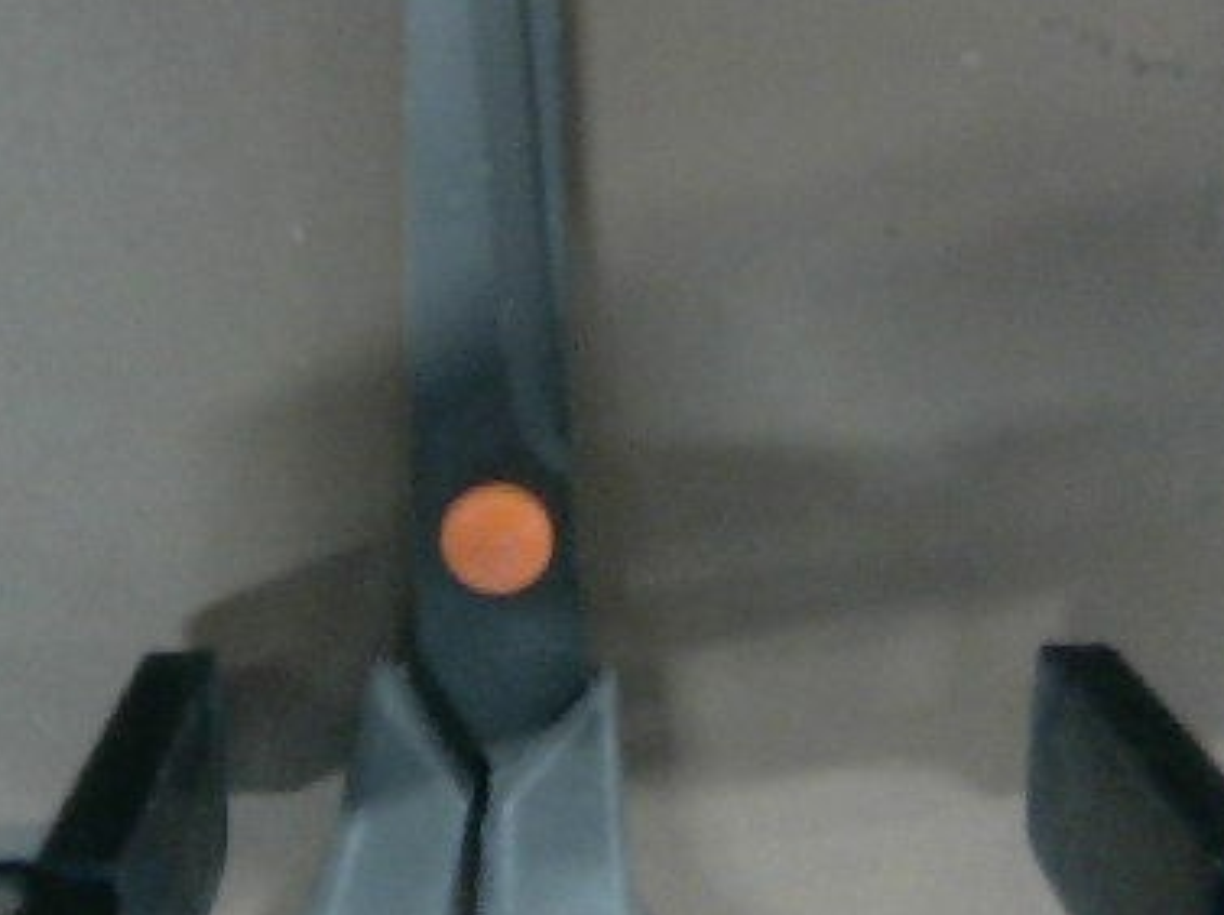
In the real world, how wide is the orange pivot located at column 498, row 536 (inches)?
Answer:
0.4 inches.
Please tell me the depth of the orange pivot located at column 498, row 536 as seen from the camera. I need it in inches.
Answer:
5.3 inches.
